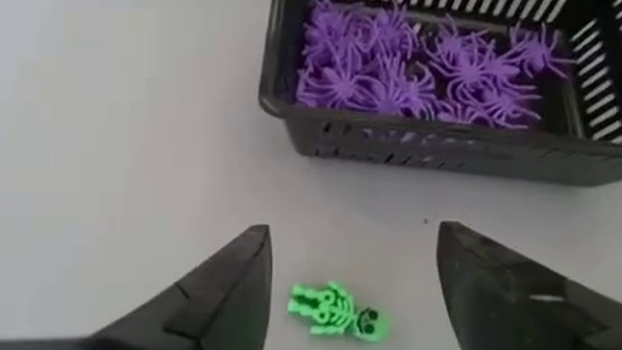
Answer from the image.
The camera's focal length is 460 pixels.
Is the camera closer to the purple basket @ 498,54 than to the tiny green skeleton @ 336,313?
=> no
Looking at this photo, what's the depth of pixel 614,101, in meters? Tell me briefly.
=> Roughly 0.194 m from the viewpoint.
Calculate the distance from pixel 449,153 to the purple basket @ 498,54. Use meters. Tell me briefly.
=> Approximately 0.080 m.
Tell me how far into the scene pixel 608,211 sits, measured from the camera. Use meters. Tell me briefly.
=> Roughly 0.199 m.
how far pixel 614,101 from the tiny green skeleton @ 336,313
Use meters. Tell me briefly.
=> My estimate is 0.148 m.
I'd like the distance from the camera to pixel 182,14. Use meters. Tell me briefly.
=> 0.220 m or so.
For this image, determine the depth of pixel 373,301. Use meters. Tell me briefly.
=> The depth is 0.175 m.
